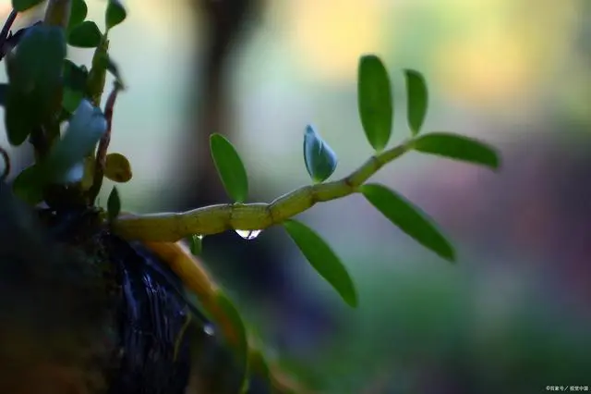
The green stem at pixel (251, 212) and the thick fleshy leaf at pixel (33, 80) are 0.048 meters apart.
The estimate for the length of the green stem at pixel (251, 212) is 0.057 meters.
A gripper closing on the green stem at pixel (251, 212) needs an opening of about 0.005 meters.
Judging from the image, the thick fleshy leaf at pixel (33, 80) is about 0.020 meters long.
The thick fleshy leaf at pixel (33, 80) is approximately 0.009 meters in width.
The distance between the lens and the thick fleshy leaf at pixel (33, 80) is 0.170 meters.
